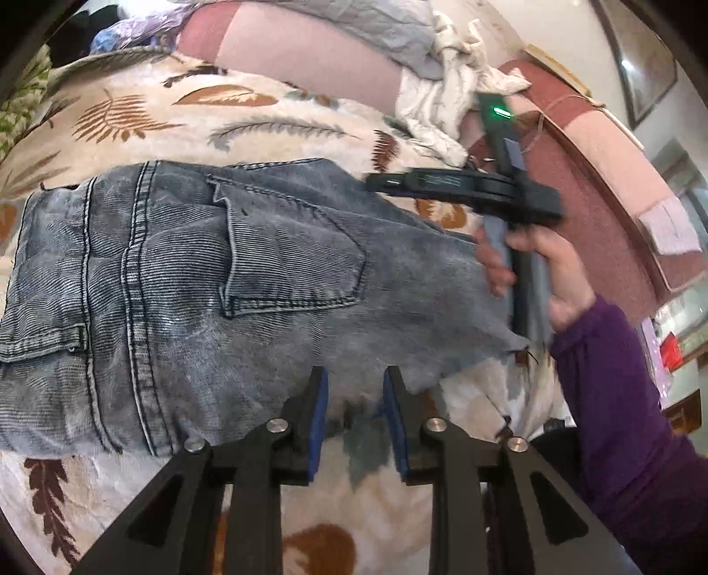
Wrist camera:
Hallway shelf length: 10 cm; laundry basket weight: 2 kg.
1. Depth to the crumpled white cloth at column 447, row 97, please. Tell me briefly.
49.8 cm or so.
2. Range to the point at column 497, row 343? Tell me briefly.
Depth: 26.6 cm.
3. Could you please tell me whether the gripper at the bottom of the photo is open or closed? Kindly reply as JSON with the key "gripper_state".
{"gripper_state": "open"}
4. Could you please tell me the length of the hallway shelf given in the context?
10 cm
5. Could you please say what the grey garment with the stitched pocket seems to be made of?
It seems to be denim.
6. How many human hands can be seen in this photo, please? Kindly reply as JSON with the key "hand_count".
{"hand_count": 1}
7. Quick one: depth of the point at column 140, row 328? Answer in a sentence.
The depth is 9.3 cm.
